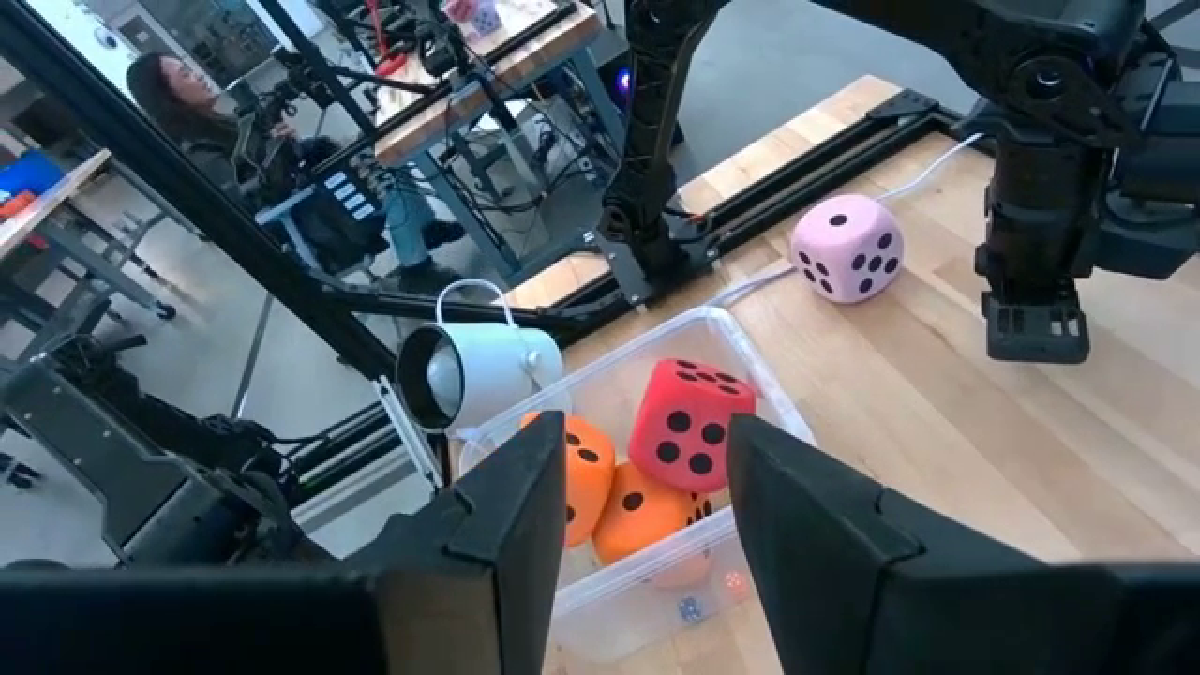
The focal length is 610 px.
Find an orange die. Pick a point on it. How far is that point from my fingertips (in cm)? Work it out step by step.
Where the fingertips would meet: pixel (657, 439), depth ≈ 10.9 cm
Orange die: pixel (589, 447), depth ≈ 48.0 cm
Ahead = object depth − fingertip depth = 48.0 − 10.9 = 37.1 cm
Right of the fingertips ≈ -1.7 cm
Down from the fingertips ≈ 6.9 cm
Total distance = √(ahead² + right² + down²) = √(37.1² + (-1.7)² + 6.9²) = 37.8 cm
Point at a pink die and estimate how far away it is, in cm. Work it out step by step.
Position in the image: (848, 240)
Opposite edges: (812, 210), (886, 284)
Span in the image = √((886 − 812)² + (284 − 210)²) = 105 px
True span ≈ 10.4 cm
Distance = focal length × true span / span in the image = 610 × 10.4 / 105 = 60.4 cm
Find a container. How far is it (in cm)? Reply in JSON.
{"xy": [702, 561], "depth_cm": 40.9}
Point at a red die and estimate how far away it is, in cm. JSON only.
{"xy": [694, 400], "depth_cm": 43.8}
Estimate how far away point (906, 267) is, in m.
0.62
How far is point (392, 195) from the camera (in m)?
2.06
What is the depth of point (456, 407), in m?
0.58
